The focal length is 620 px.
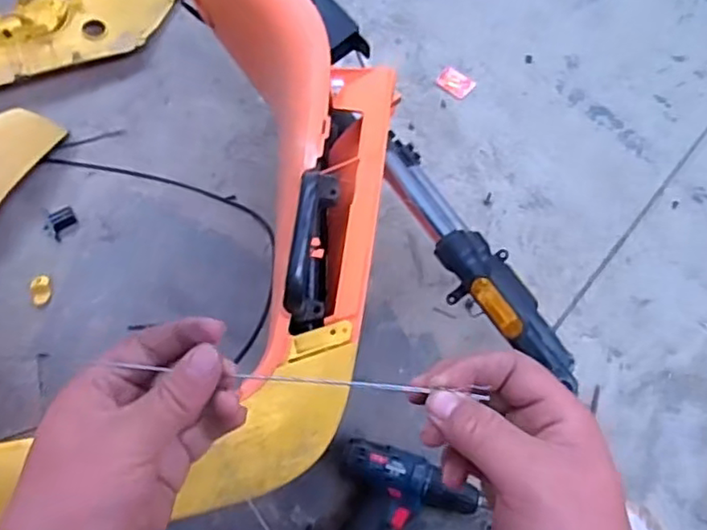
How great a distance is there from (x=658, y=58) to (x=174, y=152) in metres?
0.947

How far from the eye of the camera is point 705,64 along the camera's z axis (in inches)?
46.40

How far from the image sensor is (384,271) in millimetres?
982

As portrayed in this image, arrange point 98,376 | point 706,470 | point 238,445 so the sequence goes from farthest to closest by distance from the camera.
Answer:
1. point 706,470
2. point 238,445
3. point 98,376

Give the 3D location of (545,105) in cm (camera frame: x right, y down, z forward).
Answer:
(36.0, -29.8, 113.1)

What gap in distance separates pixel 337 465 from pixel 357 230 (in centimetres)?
36.7

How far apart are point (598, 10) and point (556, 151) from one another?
1.269 ft

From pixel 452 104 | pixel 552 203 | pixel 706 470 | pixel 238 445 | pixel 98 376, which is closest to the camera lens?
pixel 98 376

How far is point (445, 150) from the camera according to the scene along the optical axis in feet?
3.601

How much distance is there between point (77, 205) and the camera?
105.9 centimetres

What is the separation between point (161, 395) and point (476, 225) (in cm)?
77.8

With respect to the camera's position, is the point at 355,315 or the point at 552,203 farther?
the point at 552,203

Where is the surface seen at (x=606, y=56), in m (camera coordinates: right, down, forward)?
(0.499, -0.411, 1.180)

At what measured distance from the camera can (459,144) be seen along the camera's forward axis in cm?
110.5

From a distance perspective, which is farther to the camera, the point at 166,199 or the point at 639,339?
the point at 166,199

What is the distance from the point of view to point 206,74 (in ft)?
3.916

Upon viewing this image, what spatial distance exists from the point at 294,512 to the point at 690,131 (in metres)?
0.940

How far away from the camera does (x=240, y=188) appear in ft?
3.549

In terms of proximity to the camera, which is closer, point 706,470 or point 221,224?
point 706,470

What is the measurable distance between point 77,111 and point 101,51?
0.125 meters

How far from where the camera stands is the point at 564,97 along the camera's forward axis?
44.80 inches

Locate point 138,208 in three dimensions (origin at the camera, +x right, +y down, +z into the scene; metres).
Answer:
(-0.359, -0.098, 1.067)

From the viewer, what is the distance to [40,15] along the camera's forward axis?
1224 mm
